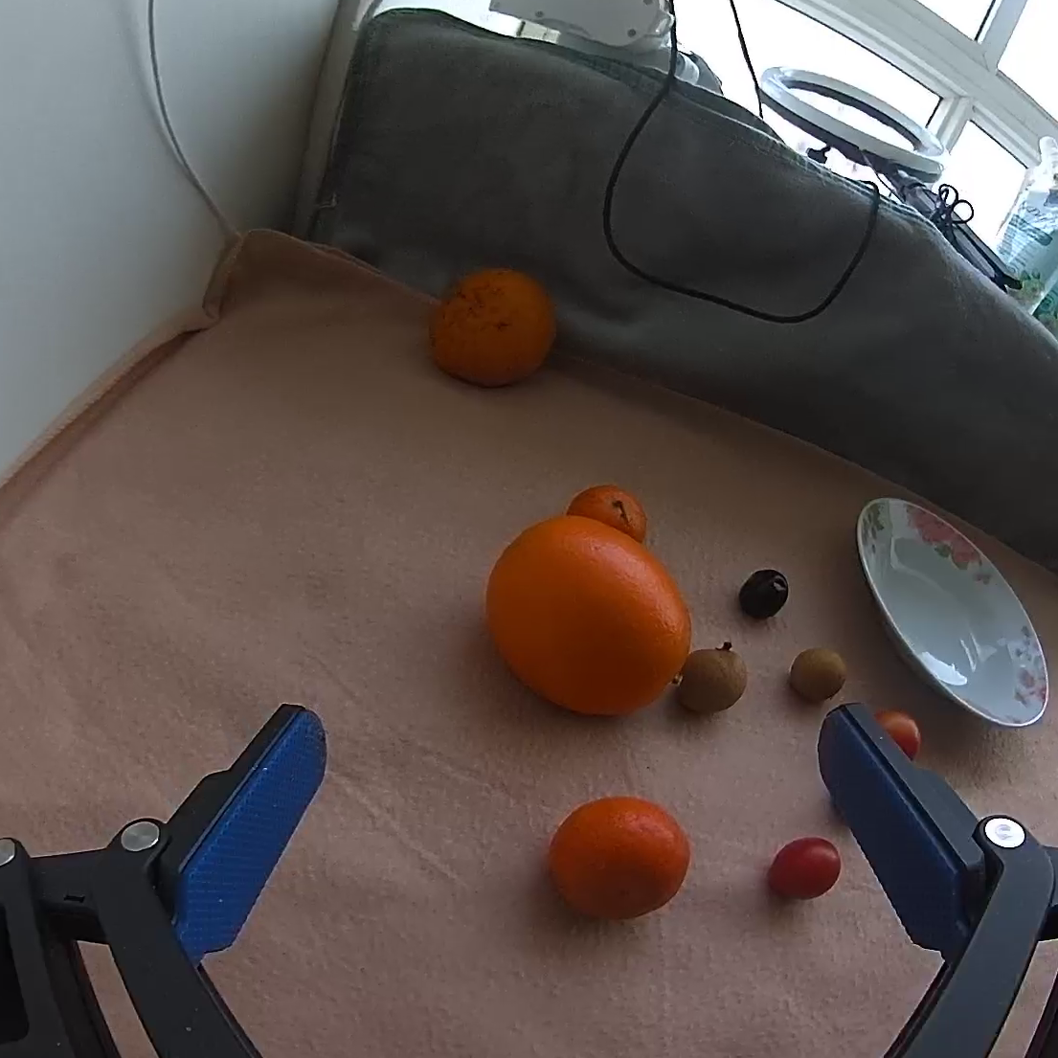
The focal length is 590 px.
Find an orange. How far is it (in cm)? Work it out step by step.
Location: (587, 617)
Endpoints: (506, 548), (665, 686)
Apparent span = √((665 − 506)² + (686 − 548)²) = 211 px
Physical span ≈ 7.3 cm
Distance = focal length × physical span ÷ apparent span = 590 × 7.3 ÷ 211 = 20.4 cm
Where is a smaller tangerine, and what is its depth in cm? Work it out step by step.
Location: (593, 500)
Endpoints: (577, 494), (646, 521)
Apparent span = √((646 − 577)² + (521 − 494)²) = 74 px
Physical span ≈ 3.3 cm
Distance = focal length × physical span ÷ apparent span = 590 × 3.3 ÷ 74 = 26.3 cm
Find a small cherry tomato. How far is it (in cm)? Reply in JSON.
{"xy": [805, 866], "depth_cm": 17.0}
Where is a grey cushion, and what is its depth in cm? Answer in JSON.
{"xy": [476, 146], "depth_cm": 29.6}
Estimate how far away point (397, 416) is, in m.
0.29
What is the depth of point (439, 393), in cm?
31.5
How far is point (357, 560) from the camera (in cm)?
22.2
